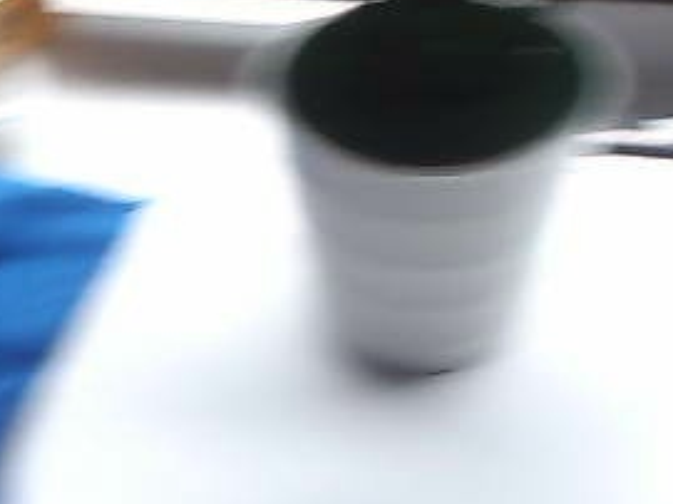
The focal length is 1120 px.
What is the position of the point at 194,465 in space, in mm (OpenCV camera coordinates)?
(-62, 94, 500)

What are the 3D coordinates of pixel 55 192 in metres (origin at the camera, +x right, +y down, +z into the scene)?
(-0.161, -0.034, 0.649)

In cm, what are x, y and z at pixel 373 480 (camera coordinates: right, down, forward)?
(1.6, 9.8, 48.8)

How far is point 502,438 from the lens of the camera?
504 millimetres

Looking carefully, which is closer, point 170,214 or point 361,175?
point 361,175

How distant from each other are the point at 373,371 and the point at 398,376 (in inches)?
0.49

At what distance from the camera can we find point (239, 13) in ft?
2.71

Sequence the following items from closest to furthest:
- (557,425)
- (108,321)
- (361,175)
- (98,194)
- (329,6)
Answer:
(361,175) < (557,425) < (108,321) < (98,194) < (329,6)

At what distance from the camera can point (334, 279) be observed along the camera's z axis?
1.645ft

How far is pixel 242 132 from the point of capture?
2.339ft

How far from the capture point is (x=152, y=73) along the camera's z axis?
780 mm

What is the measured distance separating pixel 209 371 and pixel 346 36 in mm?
173

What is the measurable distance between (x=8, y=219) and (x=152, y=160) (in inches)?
4.13

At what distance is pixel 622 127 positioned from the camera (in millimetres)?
697

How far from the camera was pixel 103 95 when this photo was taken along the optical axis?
0.76 meters

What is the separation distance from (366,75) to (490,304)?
11.9 cm

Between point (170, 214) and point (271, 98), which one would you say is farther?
point (170, 214)

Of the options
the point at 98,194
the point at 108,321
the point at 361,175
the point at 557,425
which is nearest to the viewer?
the point at 361,175

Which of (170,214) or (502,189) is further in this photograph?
(170,214)

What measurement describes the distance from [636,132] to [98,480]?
38.9 centimetres

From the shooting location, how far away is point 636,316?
56.2 centimetres

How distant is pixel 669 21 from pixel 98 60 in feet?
1.28

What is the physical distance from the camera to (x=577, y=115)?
46.5 cm
